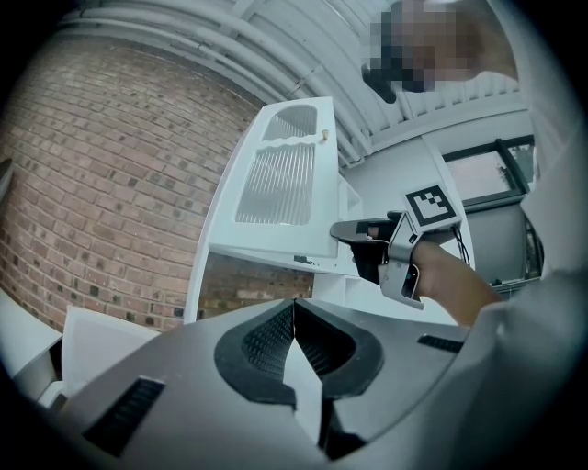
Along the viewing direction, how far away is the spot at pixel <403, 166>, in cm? 117.4 cm.
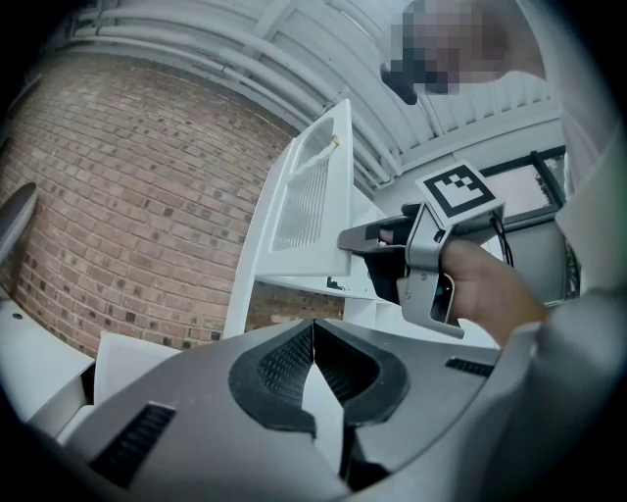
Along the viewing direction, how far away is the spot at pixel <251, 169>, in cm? 78.3 cm.
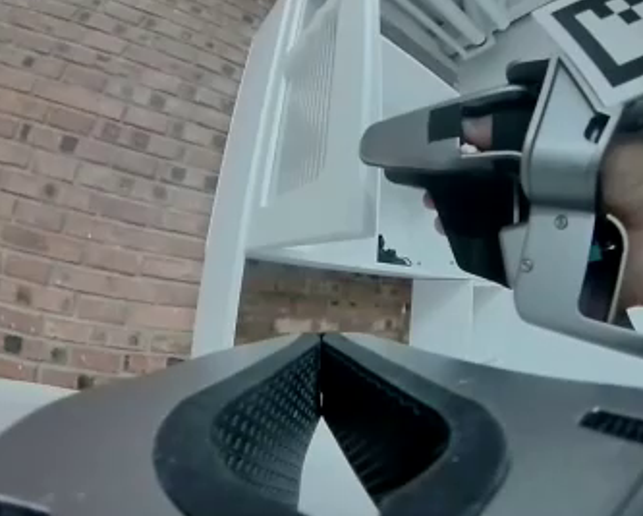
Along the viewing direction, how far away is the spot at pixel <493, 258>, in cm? 15.2 cm.
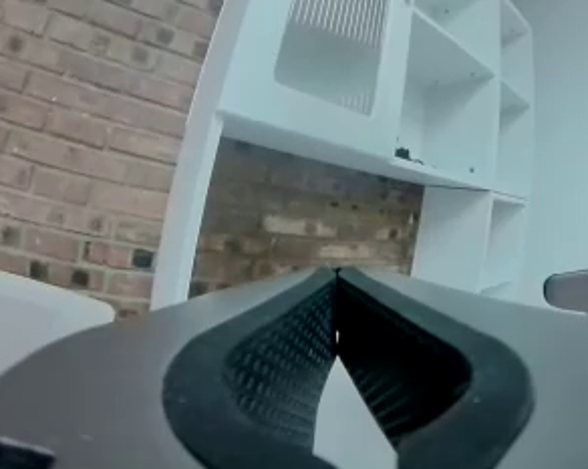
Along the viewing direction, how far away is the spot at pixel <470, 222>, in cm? 76.0 cm.
